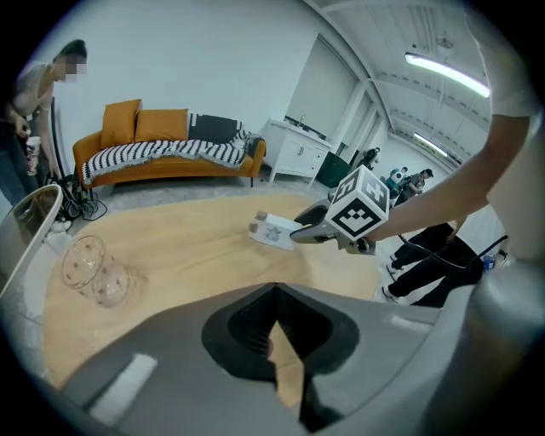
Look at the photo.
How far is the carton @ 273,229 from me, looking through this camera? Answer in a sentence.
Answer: Relative to the camera, the carton @ 273,229 sits at a depth of 11.5 inches.
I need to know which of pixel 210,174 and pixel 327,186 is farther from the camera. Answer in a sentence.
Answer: Of pixel 210,174 and pixel 327,186, the more distant from the viewpoint is pixel 327,186.
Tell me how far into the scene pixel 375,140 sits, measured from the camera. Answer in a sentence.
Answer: Measured from the camera, pixel 375,140 is 126.2 inches away.
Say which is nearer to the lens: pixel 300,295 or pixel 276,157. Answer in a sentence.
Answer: Between pixel 300,295 and pixel 276,157, the lens is nearest to pixel 300,295.
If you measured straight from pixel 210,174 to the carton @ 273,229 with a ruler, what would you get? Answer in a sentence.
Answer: The distance of pixel 210,174 from the carton @ 273,229 is about 42.3 inches.
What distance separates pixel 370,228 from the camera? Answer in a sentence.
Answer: The camera is separated from pixel 370,228 by 6.3 inches.
